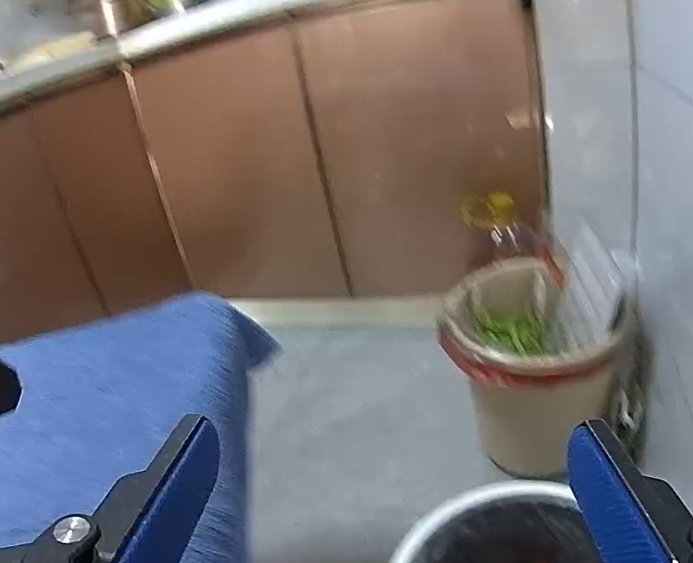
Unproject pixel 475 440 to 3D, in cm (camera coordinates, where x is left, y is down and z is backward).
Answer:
(-22.6, 28.4, -88.5)

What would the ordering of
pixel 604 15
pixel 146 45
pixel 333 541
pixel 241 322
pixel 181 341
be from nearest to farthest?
pixel 181 341 → pixel 241 322 → pixel 604 15 → pixel 333 541 → pixel 146 45

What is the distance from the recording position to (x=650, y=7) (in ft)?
1.585

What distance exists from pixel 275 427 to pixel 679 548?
39.99 inches

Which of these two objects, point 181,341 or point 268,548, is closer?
point 181,341

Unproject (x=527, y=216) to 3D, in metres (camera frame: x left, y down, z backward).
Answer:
(-0.355, -0.129, -0.988)

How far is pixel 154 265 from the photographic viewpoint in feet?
4.025

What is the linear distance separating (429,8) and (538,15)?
25.9 centimetres

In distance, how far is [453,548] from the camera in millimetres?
475

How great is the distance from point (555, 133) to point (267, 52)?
591 mm

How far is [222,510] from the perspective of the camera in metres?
0.310

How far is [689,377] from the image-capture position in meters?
0.461

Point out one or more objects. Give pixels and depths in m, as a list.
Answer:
- white-rimmed bin (406, 554): 0.443 m

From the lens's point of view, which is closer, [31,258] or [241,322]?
[241,322]

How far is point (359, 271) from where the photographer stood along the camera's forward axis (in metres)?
1.183

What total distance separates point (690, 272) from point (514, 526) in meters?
0.324

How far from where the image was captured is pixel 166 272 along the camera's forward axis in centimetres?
127.1

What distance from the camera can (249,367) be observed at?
505mm
